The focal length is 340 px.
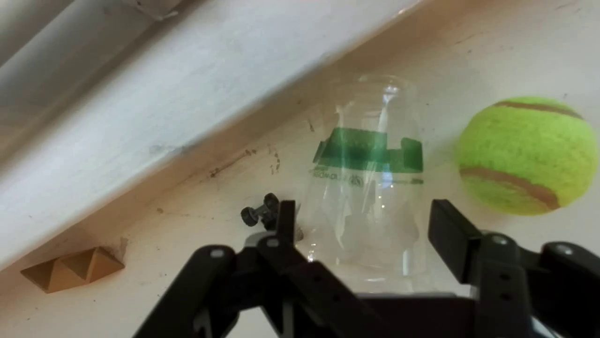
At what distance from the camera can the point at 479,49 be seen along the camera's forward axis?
206mm

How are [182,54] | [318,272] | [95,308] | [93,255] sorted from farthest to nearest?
[95,308] → [93,255] → [182,54] → [318,272]

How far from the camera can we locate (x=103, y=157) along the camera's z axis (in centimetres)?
16.8

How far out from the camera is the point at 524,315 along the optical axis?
3.09 inches

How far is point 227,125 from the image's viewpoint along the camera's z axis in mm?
161

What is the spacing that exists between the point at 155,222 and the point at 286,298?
181 millimetres

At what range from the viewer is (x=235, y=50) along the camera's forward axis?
152mm

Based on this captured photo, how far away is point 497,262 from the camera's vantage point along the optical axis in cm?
10.1

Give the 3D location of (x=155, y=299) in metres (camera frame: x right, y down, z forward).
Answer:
(-0.110, 0.096, 0.258)

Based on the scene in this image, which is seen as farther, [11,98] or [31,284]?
[31,284]

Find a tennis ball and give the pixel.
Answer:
(527, 154)

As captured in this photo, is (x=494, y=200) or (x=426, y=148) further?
(x=426, y=148)

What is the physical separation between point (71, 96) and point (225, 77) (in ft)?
0.26

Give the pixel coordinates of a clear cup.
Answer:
(356, 148)

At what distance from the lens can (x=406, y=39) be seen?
0.690ft

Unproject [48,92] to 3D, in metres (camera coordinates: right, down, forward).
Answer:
(-0.123, -0.038, 0.167)

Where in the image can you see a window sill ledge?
(187, 112)

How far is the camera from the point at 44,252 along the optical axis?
0.27 metres

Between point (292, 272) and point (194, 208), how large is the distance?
163 millimetres

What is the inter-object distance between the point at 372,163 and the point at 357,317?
0.13m
